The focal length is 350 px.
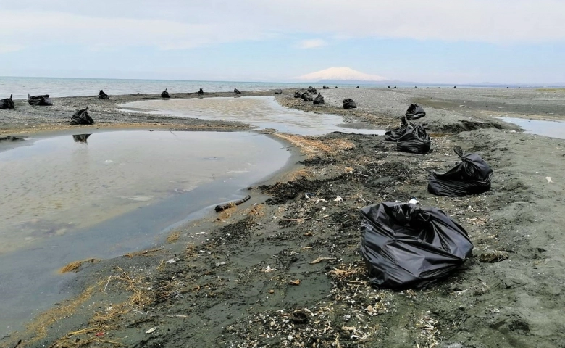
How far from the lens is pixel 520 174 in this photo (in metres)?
7.06

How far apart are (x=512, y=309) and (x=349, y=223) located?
2.78 metres

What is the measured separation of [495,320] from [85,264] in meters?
4.62

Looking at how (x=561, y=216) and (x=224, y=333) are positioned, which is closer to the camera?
(x=224, y=333)

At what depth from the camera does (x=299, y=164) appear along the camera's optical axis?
9.80 meters

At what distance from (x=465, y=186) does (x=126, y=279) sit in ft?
19.2

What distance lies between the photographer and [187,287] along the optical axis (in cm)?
407

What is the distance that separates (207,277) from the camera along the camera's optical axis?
4.29 meters

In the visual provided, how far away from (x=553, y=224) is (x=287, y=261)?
3487 mm

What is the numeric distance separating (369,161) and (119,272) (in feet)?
23.4

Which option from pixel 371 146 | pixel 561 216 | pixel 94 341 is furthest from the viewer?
pixel 371 146

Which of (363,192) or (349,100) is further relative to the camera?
(349,100)

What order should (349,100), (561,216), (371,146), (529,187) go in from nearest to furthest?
1. (561,216)
2. (529,187)
3. (371,146)
4. (349,100)

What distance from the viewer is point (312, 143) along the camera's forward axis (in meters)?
12.6

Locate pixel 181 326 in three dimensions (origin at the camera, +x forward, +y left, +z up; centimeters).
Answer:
(337, 97, -146)

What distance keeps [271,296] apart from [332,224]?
211 centimetres

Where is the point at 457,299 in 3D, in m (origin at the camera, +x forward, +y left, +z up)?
(3.34, -1.66, -1.18)

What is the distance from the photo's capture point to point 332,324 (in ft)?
10.6

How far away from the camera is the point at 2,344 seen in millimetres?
3221

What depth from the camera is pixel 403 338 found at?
118 inches

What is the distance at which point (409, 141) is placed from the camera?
36.0ft

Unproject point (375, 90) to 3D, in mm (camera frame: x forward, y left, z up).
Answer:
(50000, -13198, 11760)

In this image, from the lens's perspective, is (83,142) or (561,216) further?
(83,142)
